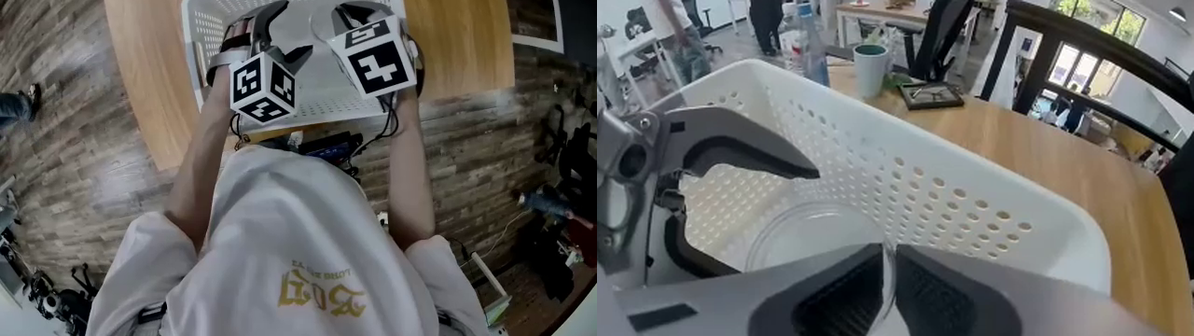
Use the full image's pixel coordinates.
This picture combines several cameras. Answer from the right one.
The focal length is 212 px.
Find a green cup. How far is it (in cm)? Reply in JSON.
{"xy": [872, 70], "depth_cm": 49.5}
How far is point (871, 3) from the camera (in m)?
1.570
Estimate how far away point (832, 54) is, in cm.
81.4
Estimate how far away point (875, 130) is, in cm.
16.0
